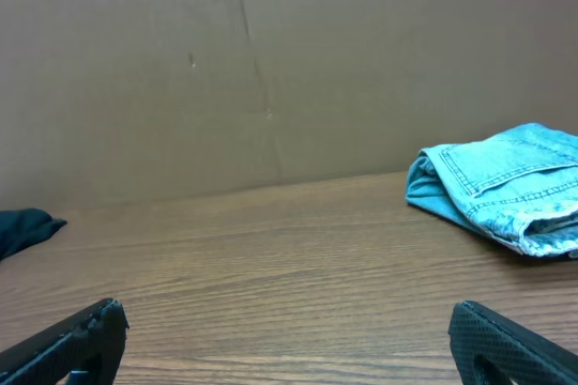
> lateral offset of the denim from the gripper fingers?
Just about 267mm right.
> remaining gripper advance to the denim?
That'd be 276mm.
